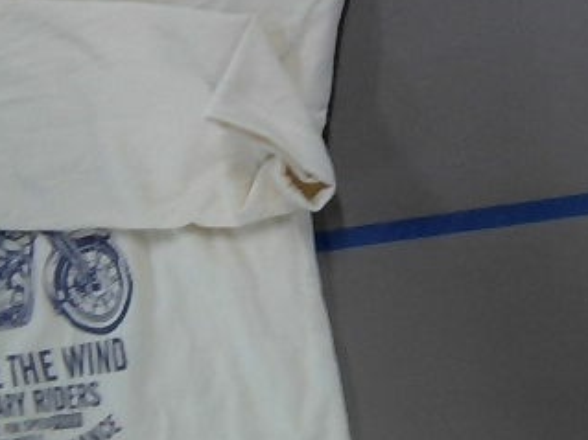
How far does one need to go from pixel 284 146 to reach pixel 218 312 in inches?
3.67

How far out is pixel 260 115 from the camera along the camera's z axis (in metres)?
0.402

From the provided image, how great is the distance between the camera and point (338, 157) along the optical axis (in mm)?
408

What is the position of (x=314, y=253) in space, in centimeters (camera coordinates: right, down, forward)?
(1.0, 1.6, 41.1)

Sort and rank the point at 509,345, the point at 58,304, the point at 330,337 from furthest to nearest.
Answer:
the point at 58,304 → the point at 330,337 → the point at 509,345

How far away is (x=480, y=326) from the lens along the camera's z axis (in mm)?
388

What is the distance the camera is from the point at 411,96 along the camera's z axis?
15.53 inches

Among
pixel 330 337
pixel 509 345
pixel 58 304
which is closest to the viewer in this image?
pixel 509 345

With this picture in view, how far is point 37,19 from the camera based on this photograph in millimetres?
460

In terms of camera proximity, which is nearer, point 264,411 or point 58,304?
point 264,411

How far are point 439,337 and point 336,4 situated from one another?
0.538 ft

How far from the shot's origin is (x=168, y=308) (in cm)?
43.8

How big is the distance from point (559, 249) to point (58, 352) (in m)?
0.263

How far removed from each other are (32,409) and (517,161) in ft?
0.930

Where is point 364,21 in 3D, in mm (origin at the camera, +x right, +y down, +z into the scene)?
(33, -94, 401)

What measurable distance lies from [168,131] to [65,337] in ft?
0.402

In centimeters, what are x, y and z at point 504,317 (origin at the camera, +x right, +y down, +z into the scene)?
(9.6, 4.5, 38.4)

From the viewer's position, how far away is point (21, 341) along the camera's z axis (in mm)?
469

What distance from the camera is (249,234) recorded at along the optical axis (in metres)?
0.423

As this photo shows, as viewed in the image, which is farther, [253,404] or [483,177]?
[253,404]

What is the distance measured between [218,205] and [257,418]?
0.106m

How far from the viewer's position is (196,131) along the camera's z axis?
0.428m
